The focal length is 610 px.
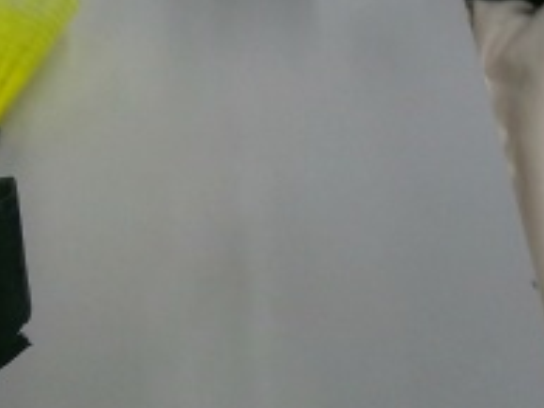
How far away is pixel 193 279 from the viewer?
0.231 metres

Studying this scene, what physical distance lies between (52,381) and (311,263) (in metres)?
0.102

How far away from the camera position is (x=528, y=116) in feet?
0.993

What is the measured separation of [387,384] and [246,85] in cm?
13.4

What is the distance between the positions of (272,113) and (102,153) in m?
0.072

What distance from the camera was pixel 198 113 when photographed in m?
0.255

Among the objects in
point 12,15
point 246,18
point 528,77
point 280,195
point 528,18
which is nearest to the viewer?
point 12,15

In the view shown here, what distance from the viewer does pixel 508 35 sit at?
0.338 metres

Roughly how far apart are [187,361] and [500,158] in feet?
0.518

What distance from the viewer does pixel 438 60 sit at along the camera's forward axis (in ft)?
0.923

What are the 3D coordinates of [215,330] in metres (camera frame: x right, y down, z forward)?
(-0.021, 0.046, 0.226)

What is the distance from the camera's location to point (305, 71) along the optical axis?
269 mm

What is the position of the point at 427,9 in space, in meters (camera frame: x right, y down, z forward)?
(0.075, -0.094, 0.291)

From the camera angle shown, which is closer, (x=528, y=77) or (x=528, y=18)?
(x=528, y=77)

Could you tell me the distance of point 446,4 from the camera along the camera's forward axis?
294 mm

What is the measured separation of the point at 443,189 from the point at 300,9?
0.105 metres

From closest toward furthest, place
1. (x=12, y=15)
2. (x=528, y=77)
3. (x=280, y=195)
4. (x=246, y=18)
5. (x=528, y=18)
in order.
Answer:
(x=12, y=15)
(x=280, y=195)
(x=246, y=18)
(x=528, y=77)
(x=528, y=18)

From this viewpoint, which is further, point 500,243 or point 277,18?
point 277,18

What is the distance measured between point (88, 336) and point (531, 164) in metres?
0.214

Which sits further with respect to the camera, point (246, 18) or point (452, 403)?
point (246, 18)

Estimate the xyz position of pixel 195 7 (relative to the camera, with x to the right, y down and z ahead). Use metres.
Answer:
(-0.034, -0.090, 0.274)

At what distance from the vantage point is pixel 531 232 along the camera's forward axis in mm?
279

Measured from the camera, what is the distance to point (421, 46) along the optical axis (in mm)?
283
